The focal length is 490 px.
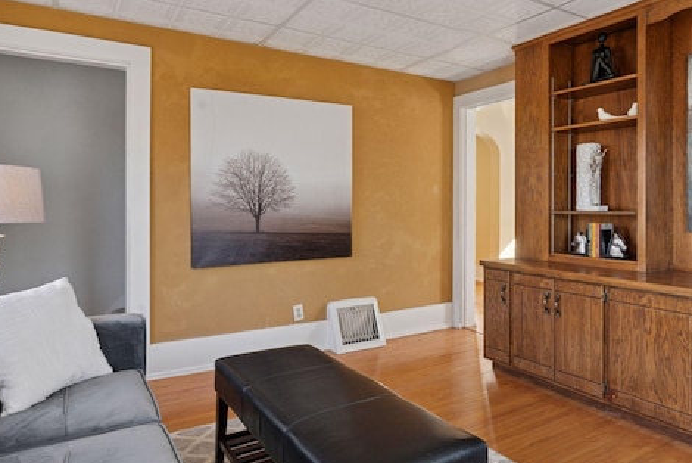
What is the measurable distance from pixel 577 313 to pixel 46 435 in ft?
9.01

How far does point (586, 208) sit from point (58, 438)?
3.23 m

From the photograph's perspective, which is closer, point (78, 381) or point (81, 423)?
point (81, 423)

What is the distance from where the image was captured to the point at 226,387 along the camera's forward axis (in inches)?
91.1

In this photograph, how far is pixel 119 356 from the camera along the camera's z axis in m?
2.57

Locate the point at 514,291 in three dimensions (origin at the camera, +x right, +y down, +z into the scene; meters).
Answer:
(1.22, 0.43, 3.47)

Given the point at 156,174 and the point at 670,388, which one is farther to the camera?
the point at 156,174

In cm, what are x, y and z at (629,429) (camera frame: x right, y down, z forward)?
(160, 112, 268)

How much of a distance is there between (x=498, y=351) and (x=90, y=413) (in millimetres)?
2671

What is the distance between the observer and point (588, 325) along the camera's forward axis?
2.93 metres

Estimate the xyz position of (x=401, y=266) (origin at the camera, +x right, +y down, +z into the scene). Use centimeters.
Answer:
(55, 33, 479)

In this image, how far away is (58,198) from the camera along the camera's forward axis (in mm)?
4524

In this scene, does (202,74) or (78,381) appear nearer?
(78,381)

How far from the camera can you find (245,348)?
13.3ft

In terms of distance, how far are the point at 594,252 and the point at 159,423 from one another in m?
2.88

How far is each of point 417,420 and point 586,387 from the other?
5.85 feet

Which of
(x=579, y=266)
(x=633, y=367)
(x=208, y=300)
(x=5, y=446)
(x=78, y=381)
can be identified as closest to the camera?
(x=5, y=446)

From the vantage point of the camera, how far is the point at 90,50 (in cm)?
344

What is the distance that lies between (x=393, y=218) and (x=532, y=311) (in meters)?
1.75

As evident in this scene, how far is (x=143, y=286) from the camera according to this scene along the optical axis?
3.69 m

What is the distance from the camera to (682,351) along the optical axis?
8.00ft

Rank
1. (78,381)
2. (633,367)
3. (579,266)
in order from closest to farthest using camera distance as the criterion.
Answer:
1. (78,381)
2. (633,367)
3. (579,266)

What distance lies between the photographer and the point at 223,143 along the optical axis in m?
3.90
